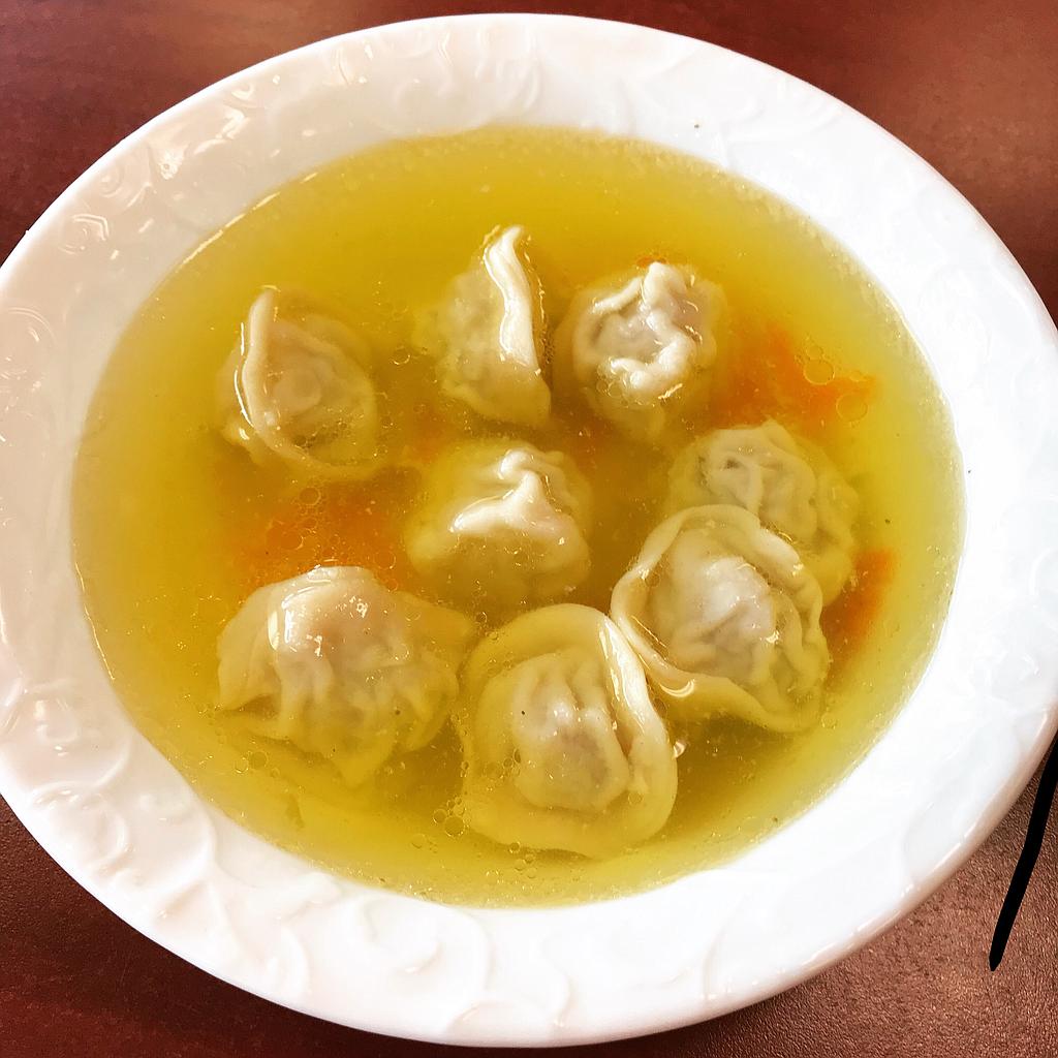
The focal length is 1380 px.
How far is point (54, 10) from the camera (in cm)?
31.1
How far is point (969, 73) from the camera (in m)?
0.312
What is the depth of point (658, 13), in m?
0.312
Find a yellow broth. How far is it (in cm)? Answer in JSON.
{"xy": [277, 529], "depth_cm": 26.6}
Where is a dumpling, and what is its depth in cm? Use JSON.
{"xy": [342, 665], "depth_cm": 25.2}
